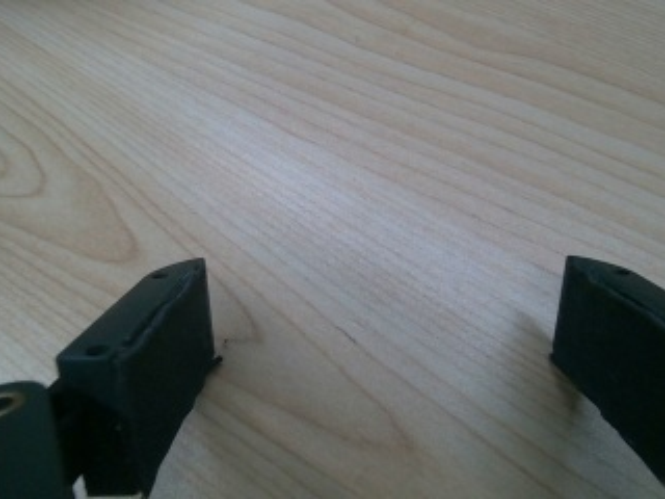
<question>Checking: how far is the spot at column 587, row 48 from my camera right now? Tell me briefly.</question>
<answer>Estimated at 15.2 cm.</answer>
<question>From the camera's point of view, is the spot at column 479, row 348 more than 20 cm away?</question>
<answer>nope</answer>
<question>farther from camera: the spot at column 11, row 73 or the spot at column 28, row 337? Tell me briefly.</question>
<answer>That would be the spot at column 11, row 73.</answer>
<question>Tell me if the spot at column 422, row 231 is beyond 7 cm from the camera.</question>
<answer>yep</answer>
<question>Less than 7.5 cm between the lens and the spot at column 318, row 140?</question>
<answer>nope</answer>
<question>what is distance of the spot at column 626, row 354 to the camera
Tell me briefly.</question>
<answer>Looks like 6.7 cm.</answer>
